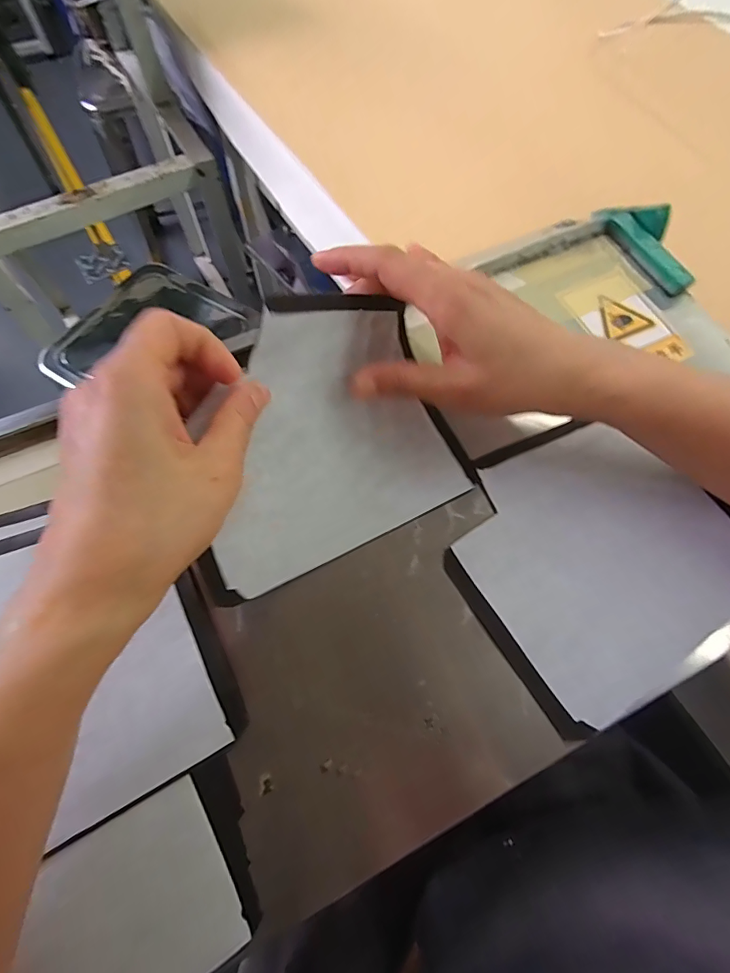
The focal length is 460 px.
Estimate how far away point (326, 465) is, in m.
0.21
